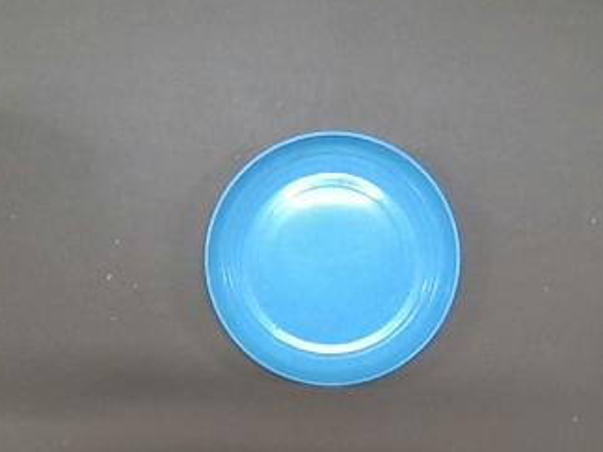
[request] Does the gap between the lens and the blue plate at pixel (334, 259) exceed 40 centimetres? Yes or no?
[reply] yes
[request] What's the depth to the surface at (179, 233)? A rough figure will do. Spell it out.
[reply] fifty-nine centimetres
[request] Any idea how far the surface at (590, 132) is from the blue plate at pixel (334, 259)? A rough figure will do. Spell it out.
[reply] twenty-three centimetres
[request] Is the surface at (540, 365) nearer than 44 centimetres to the camera or not? Yes or no?
[reply] no
[request] distance camera the surface at (469, 397)
A rough figure will do. Spell it out.
[reply] fifty-nine centimetres
[request] How far is the surface at (475, 19) from me, looking through this camera? A rough figure will do. Spell it out.
[reply] fifty-nine centimetres
